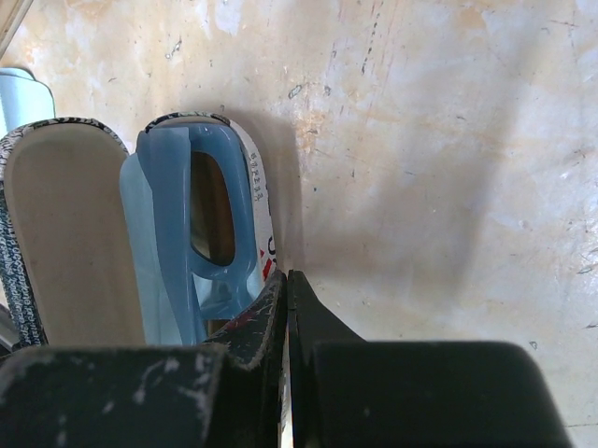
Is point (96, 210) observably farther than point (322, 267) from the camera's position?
No

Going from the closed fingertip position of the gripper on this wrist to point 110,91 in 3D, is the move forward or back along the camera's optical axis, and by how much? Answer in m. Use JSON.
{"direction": "forward", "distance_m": 0.033}

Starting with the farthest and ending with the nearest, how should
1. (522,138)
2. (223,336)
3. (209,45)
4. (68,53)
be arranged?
(68,53) → (209,45) → (522,138) → (223,336)

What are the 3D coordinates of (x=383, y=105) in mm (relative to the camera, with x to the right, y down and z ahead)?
(28, -40, 120)

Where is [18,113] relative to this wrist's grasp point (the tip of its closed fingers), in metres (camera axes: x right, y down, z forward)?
(-0.166, -0.089, 0.070)

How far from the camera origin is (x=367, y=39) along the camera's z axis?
4.59 inches

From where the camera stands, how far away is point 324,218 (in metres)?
0.142

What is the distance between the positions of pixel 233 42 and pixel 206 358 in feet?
0.450

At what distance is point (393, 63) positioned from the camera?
115mm

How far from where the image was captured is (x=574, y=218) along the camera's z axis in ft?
0.337

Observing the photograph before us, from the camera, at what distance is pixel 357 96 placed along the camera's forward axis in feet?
0.404

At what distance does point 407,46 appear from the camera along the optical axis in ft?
0.365

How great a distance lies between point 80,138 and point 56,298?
0.173 feet

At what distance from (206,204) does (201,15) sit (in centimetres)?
7.6

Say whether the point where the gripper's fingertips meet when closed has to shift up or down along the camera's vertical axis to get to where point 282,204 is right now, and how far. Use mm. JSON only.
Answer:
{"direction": "up", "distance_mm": 29}

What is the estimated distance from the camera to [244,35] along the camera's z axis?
13.7cm

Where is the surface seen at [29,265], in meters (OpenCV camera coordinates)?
(-0.080, 0.011, 0.108)

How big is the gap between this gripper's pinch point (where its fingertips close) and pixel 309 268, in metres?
0.009

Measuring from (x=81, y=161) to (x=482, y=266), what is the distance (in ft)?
0.447

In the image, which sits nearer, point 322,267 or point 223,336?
point 223,336

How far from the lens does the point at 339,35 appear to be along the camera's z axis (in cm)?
12.0

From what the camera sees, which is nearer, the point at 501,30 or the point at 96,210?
the point at 501,30

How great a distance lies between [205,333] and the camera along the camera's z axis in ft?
0.471

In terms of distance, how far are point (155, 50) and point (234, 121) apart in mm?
60

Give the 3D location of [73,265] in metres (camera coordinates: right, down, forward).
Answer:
(-0.075, 0.013, 0.120)

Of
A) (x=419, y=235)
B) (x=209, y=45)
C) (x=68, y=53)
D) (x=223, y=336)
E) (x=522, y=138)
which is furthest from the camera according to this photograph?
(x=68, y=53)

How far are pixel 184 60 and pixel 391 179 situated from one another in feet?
0.333
